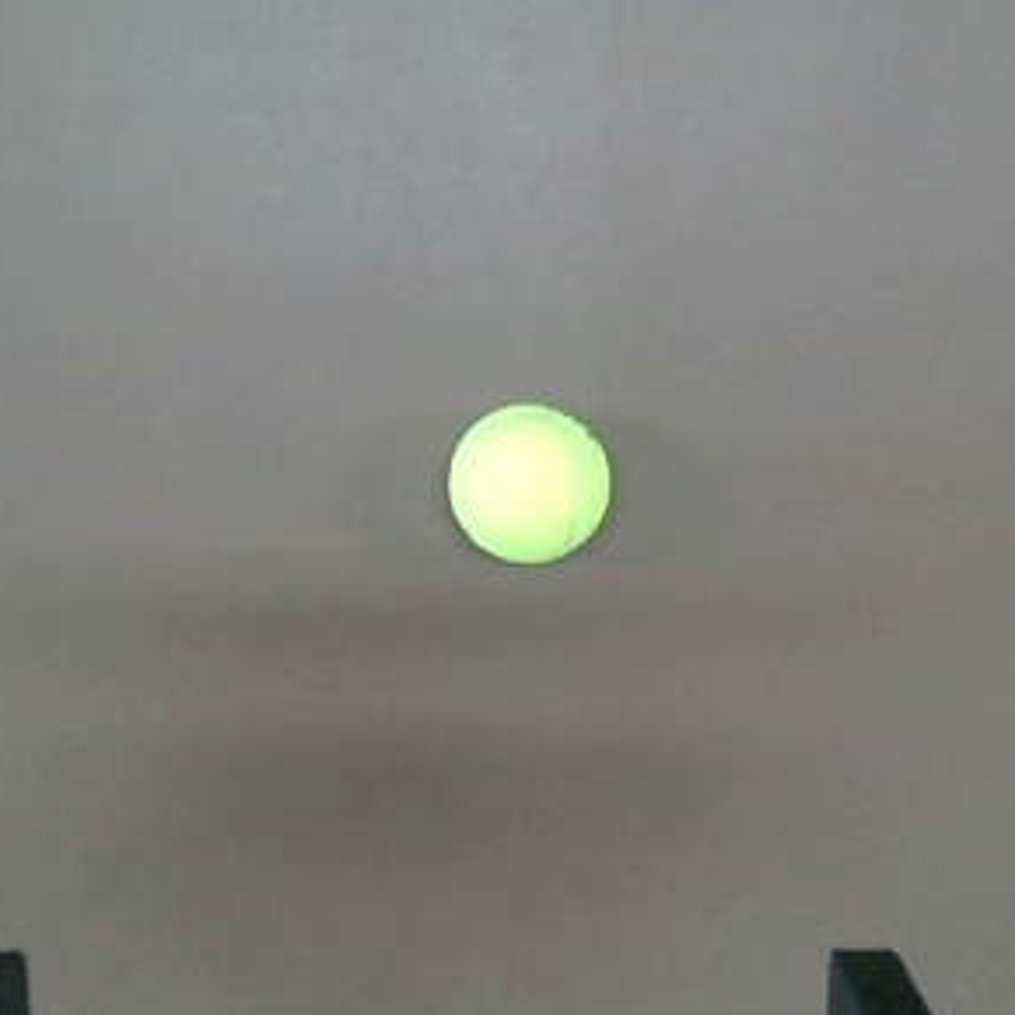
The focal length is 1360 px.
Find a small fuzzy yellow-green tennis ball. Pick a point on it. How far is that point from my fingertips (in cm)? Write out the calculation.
Where the fingertips would meet: pixel (433, 972), depth ≈ 16.4 cm
Small fuzzy yellow-green tennis ball: pixel (526, 481), depth ≈ 54.3 cm
Forward = object depth − fingertip depth = 54.3 − 16.4 = 37.9 cm
Right of the fingertips ≈ 1.4 cm
Down from the fingertips ≈ -5.4 cm
Straight-line distance = √(forward² + right² + down²) = √(37.9² + 1.4² + (-5.4)²) = 38.3 cm
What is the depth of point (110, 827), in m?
0.598
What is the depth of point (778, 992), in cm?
61.9
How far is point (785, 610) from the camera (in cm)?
59.9
